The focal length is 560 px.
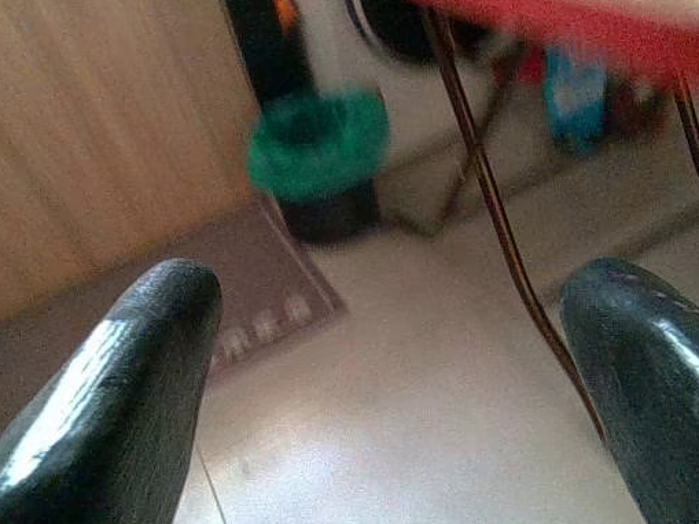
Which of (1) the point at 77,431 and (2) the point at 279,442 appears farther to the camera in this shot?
(2) the point at 279,442

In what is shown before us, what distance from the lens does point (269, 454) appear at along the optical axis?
89.8cm

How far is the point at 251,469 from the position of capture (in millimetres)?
888

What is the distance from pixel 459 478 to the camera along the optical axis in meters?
0.815

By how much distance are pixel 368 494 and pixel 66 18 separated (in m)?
0.984

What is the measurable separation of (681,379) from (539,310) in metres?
0.792

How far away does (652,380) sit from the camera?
73mm

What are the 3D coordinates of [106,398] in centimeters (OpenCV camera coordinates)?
(-2.8, 1.6, 6.4)

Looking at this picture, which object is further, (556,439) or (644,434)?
(556,439)

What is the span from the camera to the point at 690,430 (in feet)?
0.215

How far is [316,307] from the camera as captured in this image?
3.592 feet

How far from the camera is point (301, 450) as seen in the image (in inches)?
35.11

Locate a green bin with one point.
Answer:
(317,162)

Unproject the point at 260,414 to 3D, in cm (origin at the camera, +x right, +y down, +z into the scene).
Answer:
(-15.1, 26.1, 94.7)

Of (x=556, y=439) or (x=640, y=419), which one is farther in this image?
(x=556, y=439)

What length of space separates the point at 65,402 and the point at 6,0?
1.159 m

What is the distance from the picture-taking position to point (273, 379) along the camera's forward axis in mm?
990

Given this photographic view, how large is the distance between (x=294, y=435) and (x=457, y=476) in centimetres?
26.9
